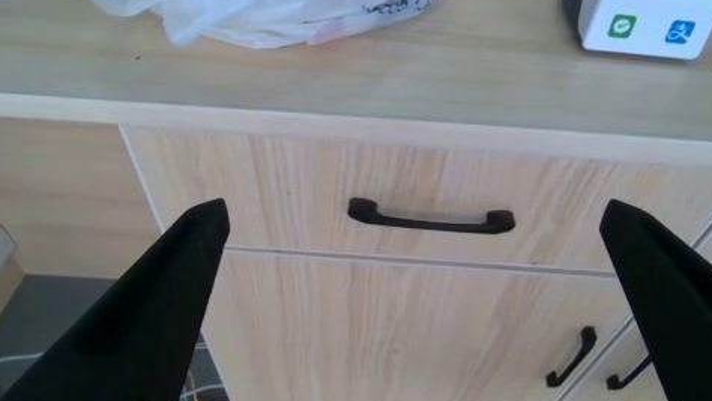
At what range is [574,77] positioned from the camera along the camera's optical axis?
1.265ft

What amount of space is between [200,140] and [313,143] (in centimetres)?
8.2

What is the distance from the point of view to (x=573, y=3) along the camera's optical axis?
43.6cm

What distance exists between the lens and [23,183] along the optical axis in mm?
1119

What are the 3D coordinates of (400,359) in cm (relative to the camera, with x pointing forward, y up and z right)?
(58.8, -19.3, 5.4)

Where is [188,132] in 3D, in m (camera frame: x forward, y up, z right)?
(0.361, 0.047, -0.118)

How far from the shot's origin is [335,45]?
1.331 ft

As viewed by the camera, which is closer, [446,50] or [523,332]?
[446,50]

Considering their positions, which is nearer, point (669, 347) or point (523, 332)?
point (669, 347)

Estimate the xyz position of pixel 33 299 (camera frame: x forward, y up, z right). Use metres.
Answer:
(1.328, -0.262, -0.845)

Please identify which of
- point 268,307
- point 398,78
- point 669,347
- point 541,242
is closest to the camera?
point 669,347

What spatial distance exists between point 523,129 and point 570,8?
18.1 cm

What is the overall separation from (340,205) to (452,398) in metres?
0.396

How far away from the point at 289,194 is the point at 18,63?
21.4 cm

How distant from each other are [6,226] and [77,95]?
1.094 m

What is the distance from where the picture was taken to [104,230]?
1223 mm

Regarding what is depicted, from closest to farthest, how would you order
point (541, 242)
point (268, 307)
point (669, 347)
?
point (669, 347) < point (541, 242) < point (268, 307)

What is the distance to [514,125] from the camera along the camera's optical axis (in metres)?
0.338

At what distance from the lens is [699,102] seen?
367 mm

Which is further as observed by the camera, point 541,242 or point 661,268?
point 541,242

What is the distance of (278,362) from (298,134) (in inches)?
14.35

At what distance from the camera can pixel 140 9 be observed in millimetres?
358

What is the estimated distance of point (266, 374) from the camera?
2.095 feet
